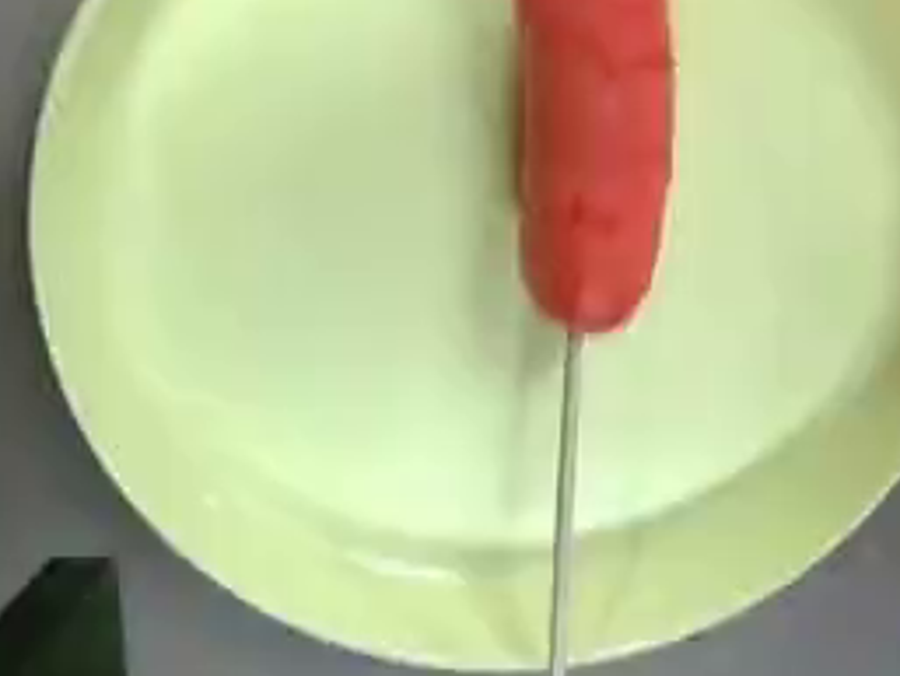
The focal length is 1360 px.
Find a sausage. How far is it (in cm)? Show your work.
Position in the image: (583, 106)
Edges: (519, 68), (669, 55)
Apparent span = √((669 - 519)² + (68 - 55)²) = 151 px
Physical span ≈ 2.7 cm
Depth = focal length × physical span / apparent span = 1360 × 2.7 / 151 = 24.3 cm
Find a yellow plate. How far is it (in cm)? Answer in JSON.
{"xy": [278, 352], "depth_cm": 27.2}
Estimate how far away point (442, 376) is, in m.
0.278
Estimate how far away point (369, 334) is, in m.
0.274
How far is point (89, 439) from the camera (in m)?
0.251
